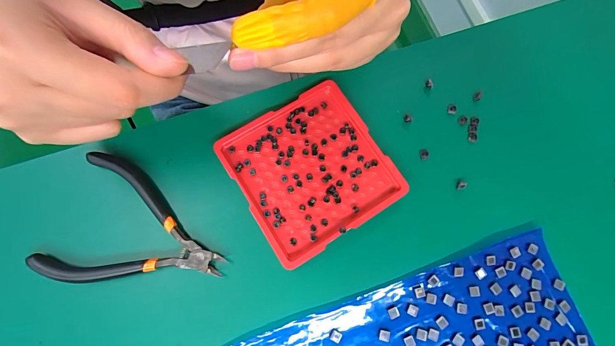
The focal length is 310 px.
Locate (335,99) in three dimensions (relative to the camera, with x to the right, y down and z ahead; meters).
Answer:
(0.021, -0.055, 0.234)

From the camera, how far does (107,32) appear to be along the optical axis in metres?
0.140

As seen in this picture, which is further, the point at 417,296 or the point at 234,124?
the point at 234,124

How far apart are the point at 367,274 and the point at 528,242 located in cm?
11.4

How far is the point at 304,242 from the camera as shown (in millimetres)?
211

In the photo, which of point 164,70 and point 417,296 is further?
point 417,296

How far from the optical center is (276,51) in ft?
0.503

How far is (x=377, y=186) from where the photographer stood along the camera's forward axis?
0.223 meters

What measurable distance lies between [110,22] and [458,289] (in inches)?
9.63

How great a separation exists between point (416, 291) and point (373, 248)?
3.8 centimetres

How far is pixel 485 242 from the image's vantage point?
215 mm

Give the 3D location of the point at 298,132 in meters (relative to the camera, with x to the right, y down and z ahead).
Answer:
(-0.007, -0.030, 0.230)

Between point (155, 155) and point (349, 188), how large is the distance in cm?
13.8

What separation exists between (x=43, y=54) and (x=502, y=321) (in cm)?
28.2

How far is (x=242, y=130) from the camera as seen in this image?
22.6 cm

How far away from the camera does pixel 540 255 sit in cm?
21.5

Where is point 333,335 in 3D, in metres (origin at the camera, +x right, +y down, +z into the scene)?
(0.016, 0.101, 0.195)

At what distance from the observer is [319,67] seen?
0.579ft

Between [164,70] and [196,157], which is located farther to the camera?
[196,157]

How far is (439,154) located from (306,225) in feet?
0.369

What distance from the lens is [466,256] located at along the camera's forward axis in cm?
21.3
